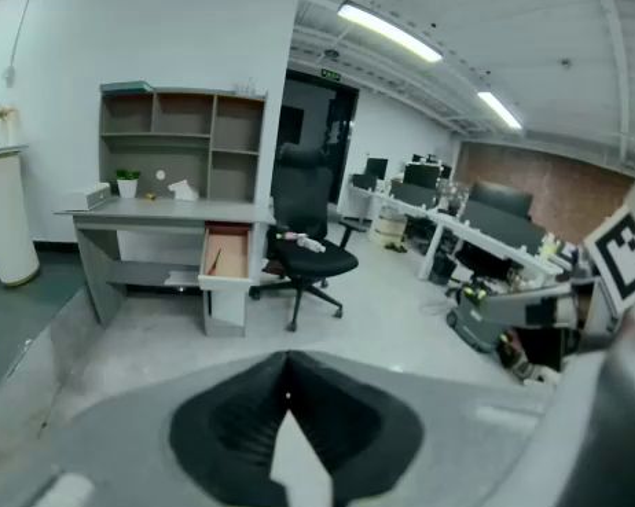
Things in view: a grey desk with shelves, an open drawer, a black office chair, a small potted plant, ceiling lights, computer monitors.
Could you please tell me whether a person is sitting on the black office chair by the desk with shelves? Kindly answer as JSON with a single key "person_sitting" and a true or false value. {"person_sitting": false}
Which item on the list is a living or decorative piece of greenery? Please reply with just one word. Plant
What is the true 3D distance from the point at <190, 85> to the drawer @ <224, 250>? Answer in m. around 0.9 m
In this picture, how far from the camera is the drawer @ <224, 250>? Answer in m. around 0.9 m
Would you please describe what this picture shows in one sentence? The picture shows a wide-angle view of an office with a grey desk and shelves, an open drawer, a black office chair, and a row of workstations with monitors in the background.
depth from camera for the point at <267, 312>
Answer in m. around 1.4 m
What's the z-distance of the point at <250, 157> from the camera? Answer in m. around 1.1 m
